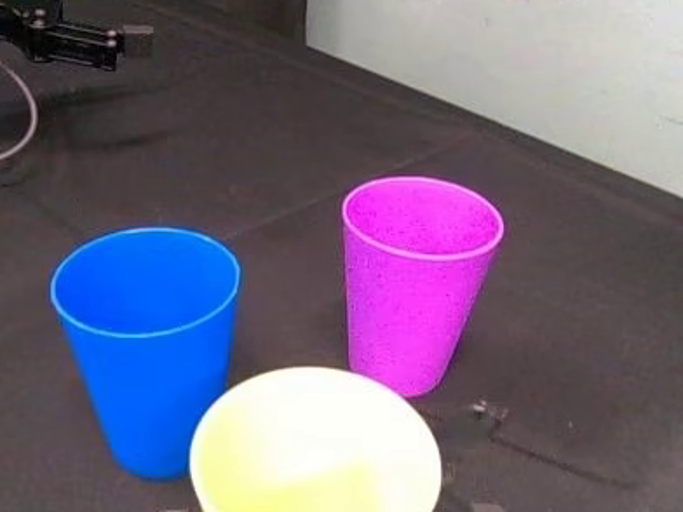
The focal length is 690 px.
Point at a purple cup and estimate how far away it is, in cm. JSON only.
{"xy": [424, 235], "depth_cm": 31.2}
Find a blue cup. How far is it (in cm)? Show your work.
Position in the image: (145, 296)
Endpoints: (122, 466), (152, 229)
Span in the image = √((152 − 122)² + (466 − 229)²) = 239 px
Physical span ≈ 9.2 cm
Depth = focal length × physical span / span in the image = 690 × 9.2 / 239 = 26.6 cm
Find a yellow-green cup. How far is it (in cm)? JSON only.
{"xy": [316, 467], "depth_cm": 21.0}
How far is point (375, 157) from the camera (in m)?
0.50
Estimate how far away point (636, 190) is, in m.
0.47
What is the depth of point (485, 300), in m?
0.37
